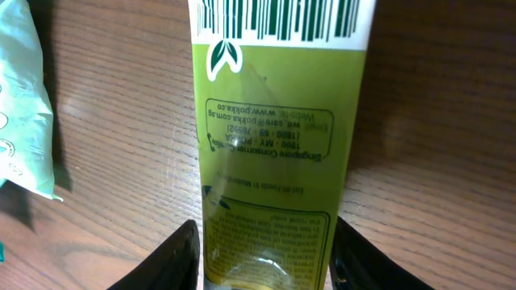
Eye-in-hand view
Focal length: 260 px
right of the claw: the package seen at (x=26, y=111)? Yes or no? no
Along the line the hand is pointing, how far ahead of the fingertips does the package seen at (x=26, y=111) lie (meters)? Approximately 0.063 meters.
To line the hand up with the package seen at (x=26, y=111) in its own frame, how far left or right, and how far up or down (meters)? It's 0.125 meters left and 0.029 meters up in the gripper's frame.
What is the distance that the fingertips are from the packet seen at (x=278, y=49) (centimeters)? I estimate 6.8 centimeters.
